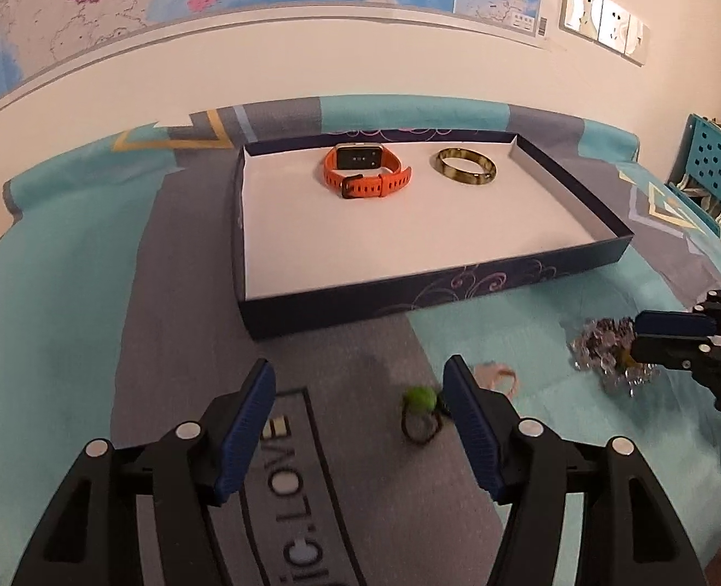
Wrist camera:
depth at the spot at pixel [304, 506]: 116 mm
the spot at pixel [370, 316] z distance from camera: 180 mm
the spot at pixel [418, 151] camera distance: 307 mm
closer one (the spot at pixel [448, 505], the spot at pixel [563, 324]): the spot at pixel [448, 505]
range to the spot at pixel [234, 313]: 180 mm
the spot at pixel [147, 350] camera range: 158 mm
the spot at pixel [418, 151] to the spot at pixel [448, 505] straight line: 297 mm
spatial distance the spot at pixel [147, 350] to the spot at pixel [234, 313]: 56 mm
